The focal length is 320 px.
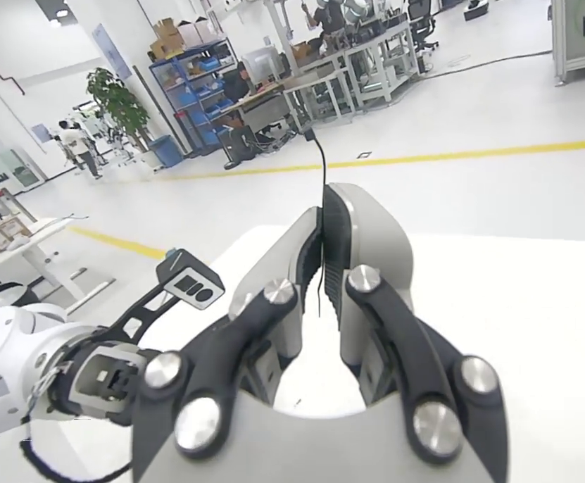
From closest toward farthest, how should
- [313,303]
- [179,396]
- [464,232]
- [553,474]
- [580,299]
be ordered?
[179,396], [553,474], [580,299], [313,303], [464,232]

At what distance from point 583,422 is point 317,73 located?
4395mm

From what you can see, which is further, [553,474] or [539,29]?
[539,29]

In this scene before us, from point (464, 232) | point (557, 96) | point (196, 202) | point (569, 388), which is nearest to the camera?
point (569, 388)

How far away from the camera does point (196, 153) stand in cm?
558.4

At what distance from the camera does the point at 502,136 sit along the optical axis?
6.748 ft

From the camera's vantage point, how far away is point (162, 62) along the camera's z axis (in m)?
4.702

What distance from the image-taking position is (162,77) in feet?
16.152

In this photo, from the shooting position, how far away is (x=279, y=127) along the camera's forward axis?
176.25 inches

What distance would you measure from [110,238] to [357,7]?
3.829m

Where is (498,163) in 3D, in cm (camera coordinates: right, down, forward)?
(132.8, -50.3, 184.1)

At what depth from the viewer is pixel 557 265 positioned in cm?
43.8

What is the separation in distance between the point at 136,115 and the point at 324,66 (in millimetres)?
3507

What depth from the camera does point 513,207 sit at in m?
1.496

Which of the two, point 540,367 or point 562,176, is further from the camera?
point 562,176

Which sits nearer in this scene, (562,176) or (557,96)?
(562,176)

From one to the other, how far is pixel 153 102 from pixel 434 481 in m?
6.150

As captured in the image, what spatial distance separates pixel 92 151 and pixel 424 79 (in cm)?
605.6

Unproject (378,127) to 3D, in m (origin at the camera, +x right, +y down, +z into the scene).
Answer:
(0.956, -1.274, 3.254)

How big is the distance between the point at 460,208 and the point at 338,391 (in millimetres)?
1552

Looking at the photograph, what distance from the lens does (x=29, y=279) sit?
278.7 centimetres

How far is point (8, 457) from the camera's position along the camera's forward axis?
167.1 cm

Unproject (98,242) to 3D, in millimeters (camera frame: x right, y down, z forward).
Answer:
(-2158, -27, 3766)
